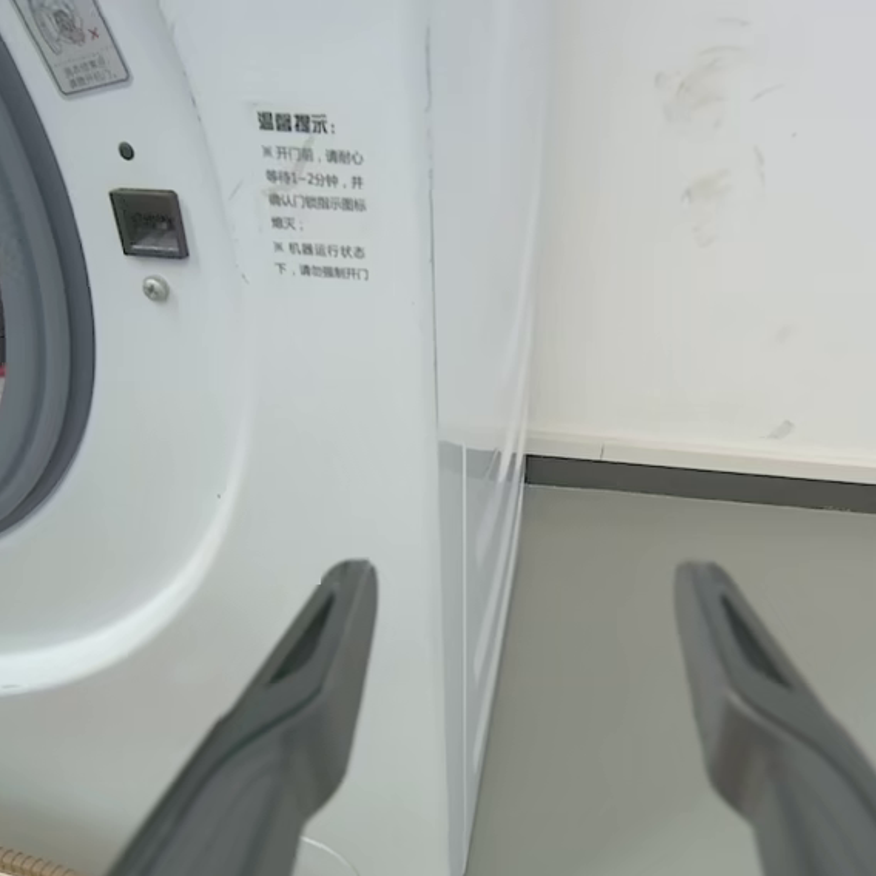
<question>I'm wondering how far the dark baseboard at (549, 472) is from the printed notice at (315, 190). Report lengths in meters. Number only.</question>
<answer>0.772</answer>
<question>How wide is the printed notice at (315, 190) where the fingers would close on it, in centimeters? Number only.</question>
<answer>3.5</answer>
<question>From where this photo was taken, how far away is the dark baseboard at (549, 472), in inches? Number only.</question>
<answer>39.0</answer>
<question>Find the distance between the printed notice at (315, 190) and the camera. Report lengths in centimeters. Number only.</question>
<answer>22.5</answer>
